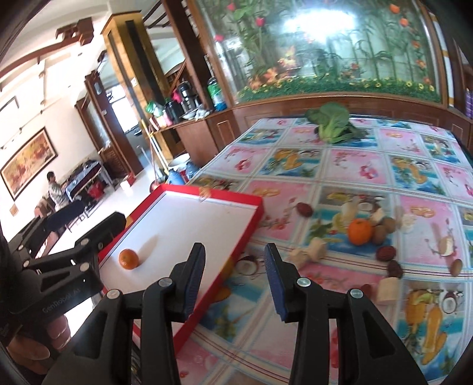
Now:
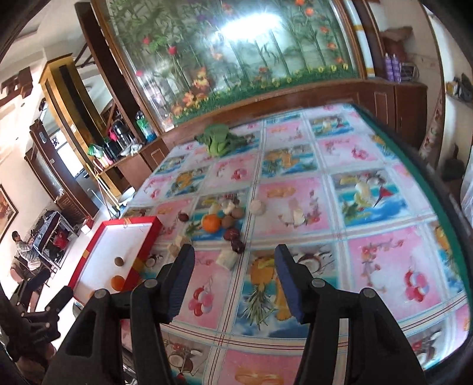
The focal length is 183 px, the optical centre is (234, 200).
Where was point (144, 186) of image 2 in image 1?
[224, 153]
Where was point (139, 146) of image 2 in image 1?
[206, 112]
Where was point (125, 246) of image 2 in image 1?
[195, 226]
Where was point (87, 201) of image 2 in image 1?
[133, 158]
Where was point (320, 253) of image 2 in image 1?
[457, 292]
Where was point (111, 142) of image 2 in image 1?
[174, 102]
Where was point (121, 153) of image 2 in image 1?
[184, 116]
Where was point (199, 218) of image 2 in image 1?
[328, 216]
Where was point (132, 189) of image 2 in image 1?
[187, 155]
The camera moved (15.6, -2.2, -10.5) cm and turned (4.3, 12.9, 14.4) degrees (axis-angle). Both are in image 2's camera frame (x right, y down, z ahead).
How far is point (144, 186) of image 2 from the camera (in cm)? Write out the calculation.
Same point in image 1: (224, 153)
Lens distortion: too large to triangulate
Depth ≈ 60.1 cm
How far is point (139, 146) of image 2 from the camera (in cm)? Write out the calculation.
Same point in image 1: (206, 112)
Lens distortion: too large to triangulate
Depth ≈ 144.9 cm
